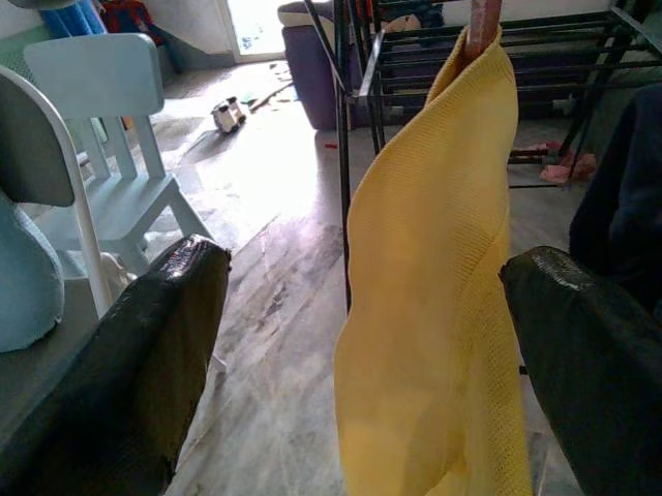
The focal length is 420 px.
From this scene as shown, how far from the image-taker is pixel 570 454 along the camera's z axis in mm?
77

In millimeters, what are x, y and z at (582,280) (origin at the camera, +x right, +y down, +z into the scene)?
(46, 7, 76)

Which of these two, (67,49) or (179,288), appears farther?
(67,49)

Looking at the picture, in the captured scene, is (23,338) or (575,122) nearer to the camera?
(23,338)

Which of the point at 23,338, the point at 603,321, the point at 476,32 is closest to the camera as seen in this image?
the point at 603,321

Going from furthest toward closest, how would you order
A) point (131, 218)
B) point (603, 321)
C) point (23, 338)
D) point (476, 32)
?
1. point (131, 218)
2. point (23, 338)
3. point (476, 32)
4. point (603, 321)

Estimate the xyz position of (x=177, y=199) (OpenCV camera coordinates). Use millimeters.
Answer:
(-401, -113, 1073)

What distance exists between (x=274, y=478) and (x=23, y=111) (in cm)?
68.5

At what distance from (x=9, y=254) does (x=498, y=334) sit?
1.866 feet

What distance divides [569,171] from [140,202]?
1145mm

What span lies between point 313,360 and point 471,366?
0.824 m

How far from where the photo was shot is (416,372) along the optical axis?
134mm

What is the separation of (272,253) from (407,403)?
1046mm

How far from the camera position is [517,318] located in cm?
9.4

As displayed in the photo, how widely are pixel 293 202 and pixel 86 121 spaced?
1.951ft

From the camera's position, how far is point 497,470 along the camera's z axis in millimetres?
110

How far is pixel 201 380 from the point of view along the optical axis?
0.268 feet

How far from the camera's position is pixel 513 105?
0.104 m

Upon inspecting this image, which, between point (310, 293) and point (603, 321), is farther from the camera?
point (310, 293)

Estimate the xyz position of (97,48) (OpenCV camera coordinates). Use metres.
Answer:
(-0.523, -0.435, 0.921)

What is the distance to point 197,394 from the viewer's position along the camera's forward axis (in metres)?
0.079

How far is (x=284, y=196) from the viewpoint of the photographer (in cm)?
135.1

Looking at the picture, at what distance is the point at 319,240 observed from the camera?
46.33 inches
